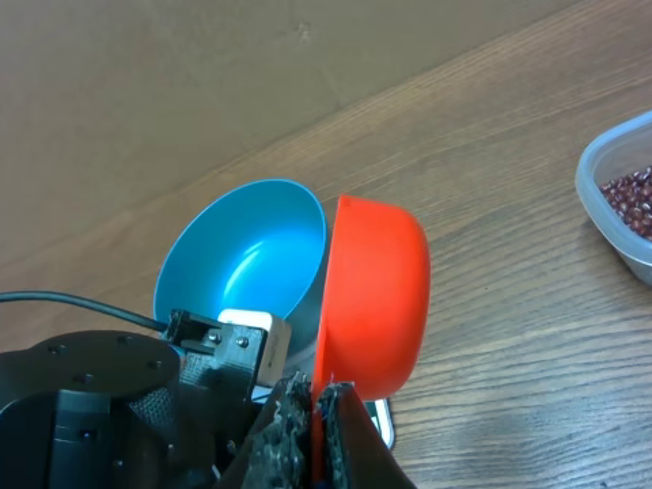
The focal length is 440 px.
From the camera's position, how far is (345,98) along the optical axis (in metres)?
0.581

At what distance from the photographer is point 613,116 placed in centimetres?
39.6

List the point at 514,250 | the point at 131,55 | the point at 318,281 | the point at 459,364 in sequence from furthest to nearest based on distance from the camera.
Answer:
1. the point at 131,55
2. the point at 514,250
3. the point at 459,364
4. the point at 318,281

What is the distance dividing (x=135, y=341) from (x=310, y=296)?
141 mm

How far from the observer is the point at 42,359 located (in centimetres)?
16.1

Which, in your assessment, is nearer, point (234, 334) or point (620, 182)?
point (234, 334)

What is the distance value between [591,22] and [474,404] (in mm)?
429

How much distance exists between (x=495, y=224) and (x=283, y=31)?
328mm

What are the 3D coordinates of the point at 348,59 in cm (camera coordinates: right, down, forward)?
(2.7, -22.8, 54.0)

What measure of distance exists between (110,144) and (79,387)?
547mm

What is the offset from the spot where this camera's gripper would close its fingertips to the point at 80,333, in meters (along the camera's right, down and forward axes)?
(-0.105, 0.004, 0.094)

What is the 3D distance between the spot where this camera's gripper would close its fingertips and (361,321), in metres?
0.022

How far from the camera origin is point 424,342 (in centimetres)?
35.9

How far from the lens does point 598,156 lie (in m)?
0.303

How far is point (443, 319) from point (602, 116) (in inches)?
9.54

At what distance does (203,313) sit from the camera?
0.411 meters

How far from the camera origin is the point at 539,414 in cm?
29.4

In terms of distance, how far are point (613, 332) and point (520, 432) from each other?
94 millimetres

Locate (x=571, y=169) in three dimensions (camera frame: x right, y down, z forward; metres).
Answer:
(0.216, -0.067, 0.387)

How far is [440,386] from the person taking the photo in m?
0.334

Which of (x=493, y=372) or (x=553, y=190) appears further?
(x=553, y=190)

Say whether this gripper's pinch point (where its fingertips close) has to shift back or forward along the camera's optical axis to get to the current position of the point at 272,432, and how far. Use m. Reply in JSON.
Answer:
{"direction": "back", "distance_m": 0.026}

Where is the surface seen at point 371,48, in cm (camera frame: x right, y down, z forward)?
(5.5, -23.8, 53.2)

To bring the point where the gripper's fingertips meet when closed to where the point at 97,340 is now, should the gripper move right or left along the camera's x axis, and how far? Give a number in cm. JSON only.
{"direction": "left", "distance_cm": 9.7}

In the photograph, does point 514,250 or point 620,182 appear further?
point 514,250

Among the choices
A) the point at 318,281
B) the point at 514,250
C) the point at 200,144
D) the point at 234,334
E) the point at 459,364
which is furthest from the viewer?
the point at 200,144

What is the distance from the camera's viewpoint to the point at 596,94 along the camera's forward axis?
1.372 ft
